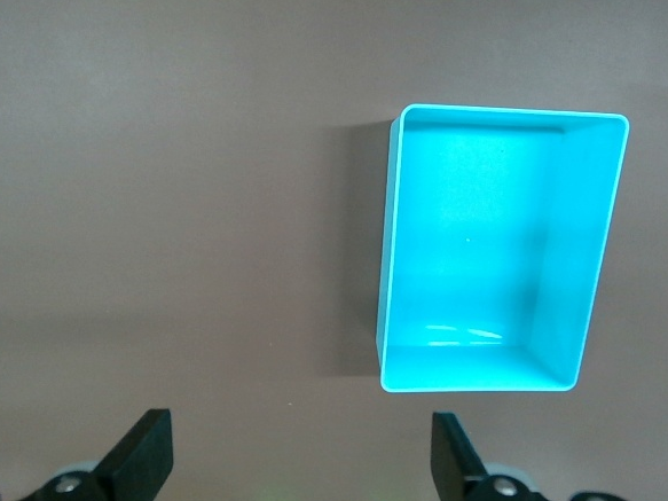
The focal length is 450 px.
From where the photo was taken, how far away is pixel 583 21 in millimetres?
526

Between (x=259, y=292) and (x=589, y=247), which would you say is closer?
(x=589, y=247)

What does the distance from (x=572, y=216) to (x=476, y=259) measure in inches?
4.95

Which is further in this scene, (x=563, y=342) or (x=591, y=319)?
(x=591, y=319)

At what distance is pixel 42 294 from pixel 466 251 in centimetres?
55.1

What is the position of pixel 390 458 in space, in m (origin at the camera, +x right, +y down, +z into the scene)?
(0.084, 0.310, 0.652)

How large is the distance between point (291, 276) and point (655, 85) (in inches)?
20.23

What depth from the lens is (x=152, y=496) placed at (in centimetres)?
13.4

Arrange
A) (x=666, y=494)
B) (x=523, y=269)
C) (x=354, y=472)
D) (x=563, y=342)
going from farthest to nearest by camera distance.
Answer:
(x=666, y=494)
(x=354, y=472)
(x=523, y=269)
(x=563, y=342)

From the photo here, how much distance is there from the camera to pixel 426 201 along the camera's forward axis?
0.565 metres

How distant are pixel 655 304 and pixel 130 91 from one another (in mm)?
745

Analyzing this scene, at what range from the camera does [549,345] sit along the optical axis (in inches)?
22.51

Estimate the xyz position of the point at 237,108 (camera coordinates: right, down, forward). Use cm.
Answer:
(-11.3, -16.7, 52.5)

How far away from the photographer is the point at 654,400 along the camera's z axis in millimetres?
656

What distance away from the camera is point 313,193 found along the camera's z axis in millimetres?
554

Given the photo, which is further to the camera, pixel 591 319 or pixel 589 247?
pixel 591 319

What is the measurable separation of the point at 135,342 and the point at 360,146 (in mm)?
389

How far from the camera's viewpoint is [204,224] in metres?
0.555

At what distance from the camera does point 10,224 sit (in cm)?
53.9

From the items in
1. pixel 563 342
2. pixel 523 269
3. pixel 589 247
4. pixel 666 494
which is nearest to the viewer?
pixel 589 247

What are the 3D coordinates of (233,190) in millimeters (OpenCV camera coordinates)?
(-124, -73, 547)

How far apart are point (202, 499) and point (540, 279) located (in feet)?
1.916

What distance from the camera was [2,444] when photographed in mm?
608
